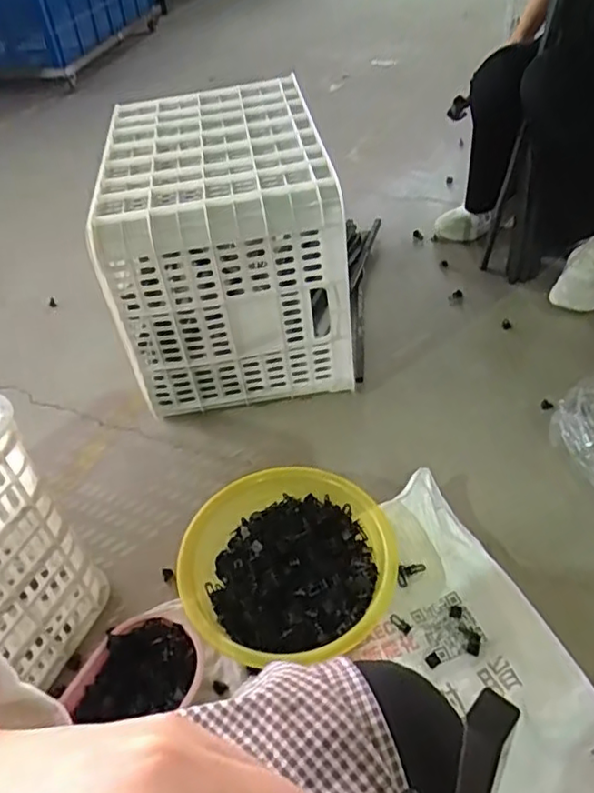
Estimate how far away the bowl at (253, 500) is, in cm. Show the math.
Edge pixels: (175, 564), (399, 564)
Physical span ≈ 32.4 cm
Span in pixels = 399 - 175 = 224 px
Focal length ≈ 620 px
Depth = focal length · physical span / span in pixels = 620 · 32.4 / 224 = 89.7 cm
